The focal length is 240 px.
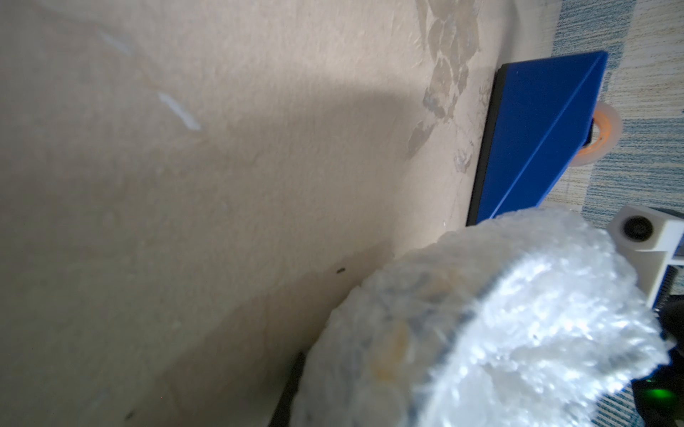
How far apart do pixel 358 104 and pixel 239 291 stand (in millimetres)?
70

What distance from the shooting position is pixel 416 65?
0.110m

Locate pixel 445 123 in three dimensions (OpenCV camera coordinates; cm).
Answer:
(6.8, -4.9, 14.6)

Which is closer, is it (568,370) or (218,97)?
(218,97)

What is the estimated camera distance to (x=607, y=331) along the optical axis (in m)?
0.083

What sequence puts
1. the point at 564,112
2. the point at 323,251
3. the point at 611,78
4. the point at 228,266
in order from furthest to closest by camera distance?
the point at 611,78 > the point at 564,112 > the point at 323,251 > the point at 228,266

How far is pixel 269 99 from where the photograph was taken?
6.3 centimetres

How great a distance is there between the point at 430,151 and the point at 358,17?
8.2 cm

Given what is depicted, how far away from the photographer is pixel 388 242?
12.5 centimetres

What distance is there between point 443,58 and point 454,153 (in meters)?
0.061

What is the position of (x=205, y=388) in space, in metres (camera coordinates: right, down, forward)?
(-0.036, 0.047, 0.067)

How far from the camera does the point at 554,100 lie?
0.194 metres

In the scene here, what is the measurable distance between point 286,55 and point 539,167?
0.792ft

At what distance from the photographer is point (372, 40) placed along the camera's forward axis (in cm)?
8.5

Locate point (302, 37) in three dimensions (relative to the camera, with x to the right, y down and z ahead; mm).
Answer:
(-9, -44, 66)

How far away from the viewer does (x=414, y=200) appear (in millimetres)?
137

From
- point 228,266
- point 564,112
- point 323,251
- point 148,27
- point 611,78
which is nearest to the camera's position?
point 148,27

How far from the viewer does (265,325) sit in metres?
0.077

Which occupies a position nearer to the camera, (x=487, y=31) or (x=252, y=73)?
(x=252, y=73)

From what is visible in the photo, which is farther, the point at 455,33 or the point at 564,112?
the point at 564,112

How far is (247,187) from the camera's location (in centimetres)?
6.3
